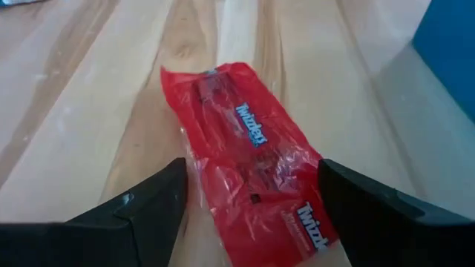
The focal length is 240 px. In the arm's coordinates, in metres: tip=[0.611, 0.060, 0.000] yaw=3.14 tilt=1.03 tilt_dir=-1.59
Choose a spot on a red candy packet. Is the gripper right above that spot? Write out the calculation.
Red candy packet: pixel (256, 158)
Spot straight below the gripper: (260, 174)
Offset right in the image: about -0.003 m
Offset up in the image: about 0.001 m
Image right, in the arm's axes = (cos(yaw), sin(yaw)) = (cos(3.14), sin(3.14)) = (-1.000, 0.002)
Image up, in the arm's axes = (-sin(yaw), cos(yaw)) = (-0.002, -1.000)
Move = offset right * image right + offset up * image up = -0.003 * (-1.000, 0.002) + 0.001 * (-0.002, -1.000) = (0.003, -0.001) m
New position = tip + move = (0.611, 0.060) + (0.003, -0.001) = (0.614, 0.059) m
Distance to move = sqrt(0.003^2 + (-0.001)^2) = 0.003 m
Lined up (within 0.02 m)? 0.003 < 0.02, so yes
